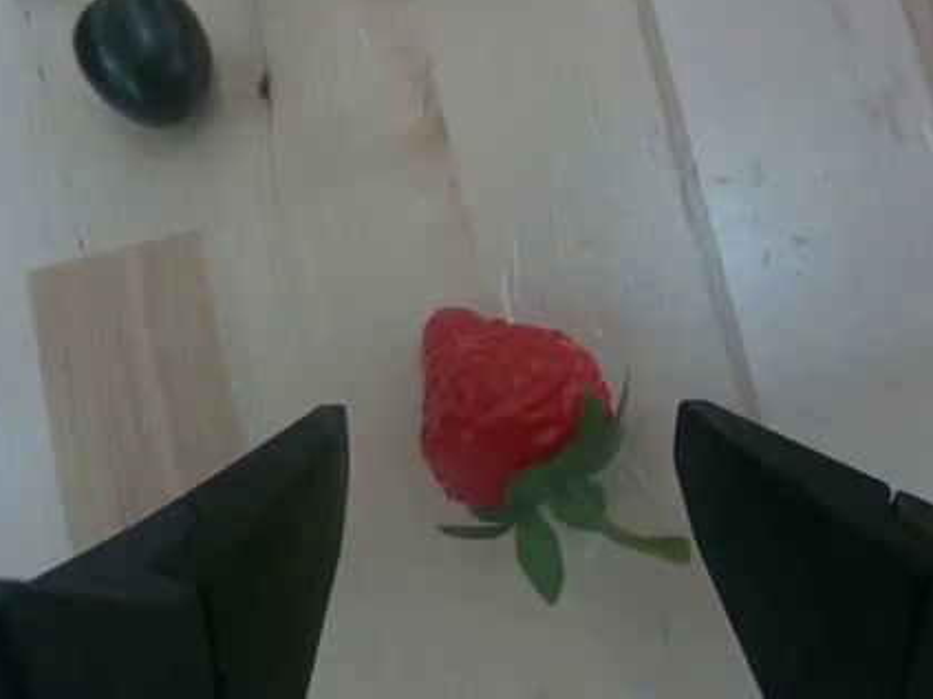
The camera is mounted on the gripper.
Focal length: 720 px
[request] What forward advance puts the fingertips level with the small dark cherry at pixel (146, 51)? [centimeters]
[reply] 3.9 centimeters
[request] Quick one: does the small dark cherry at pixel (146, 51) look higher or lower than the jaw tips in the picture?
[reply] higher
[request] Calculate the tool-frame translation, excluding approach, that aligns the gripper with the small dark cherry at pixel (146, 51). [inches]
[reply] 2.5 inches left / 2.1 inches up
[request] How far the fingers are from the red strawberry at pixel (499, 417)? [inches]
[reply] 0.3 inches
